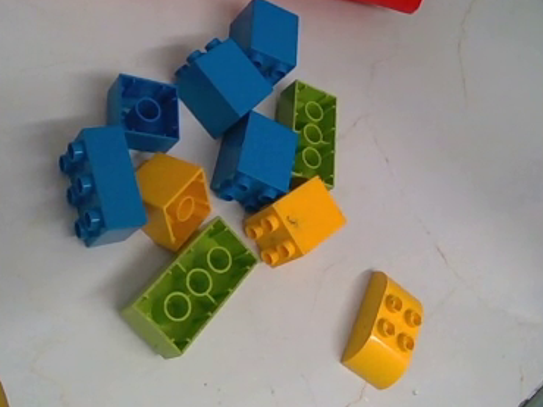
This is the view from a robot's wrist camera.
Moving the lime green plastic brick at (192, 287) over to the blue brick at (96, 162) requires a horizontal shift in the frame to the left.
The answer for where the blue brick at (96, 162) is vertically in the image relative to the lime green plastic brick at (192, 287) is up.
